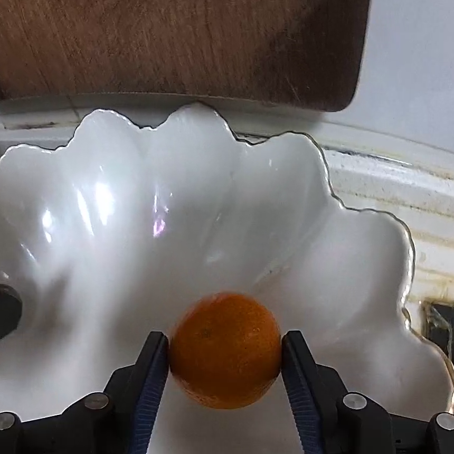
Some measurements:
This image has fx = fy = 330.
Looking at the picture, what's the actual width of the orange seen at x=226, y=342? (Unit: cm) 3.9 centimeters, roughly.
